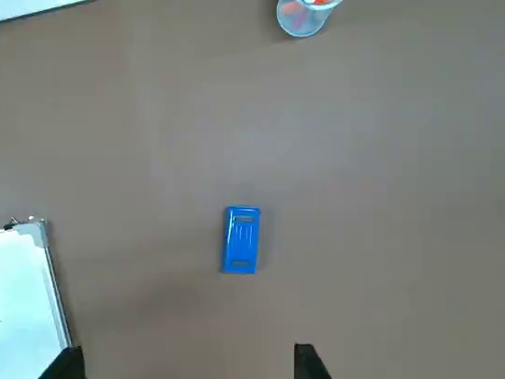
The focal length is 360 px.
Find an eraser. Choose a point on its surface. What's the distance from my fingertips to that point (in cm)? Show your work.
Where the fingertips would meet: pixel (192, 347), depth ≈ 15.6 cm
Eraser: pixel (240, 239), depth ≈ 56.8 cm
Ahead = object depth - fingertip depth = 56.8 - 15.6 = 41.2 cm
Right of the fingertips ≈ 5.4 cm
Down from the fingertips ≈ -2.7 cm
Distance = sqrt(ahead^2 + right^2 + down^2) = sqrt(41.2^2 + 5.4^2 + (-2.7)^2) = 41.6 cm
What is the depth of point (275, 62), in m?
0.58
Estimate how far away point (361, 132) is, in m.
0.58
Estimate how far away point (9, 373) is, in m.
0.63
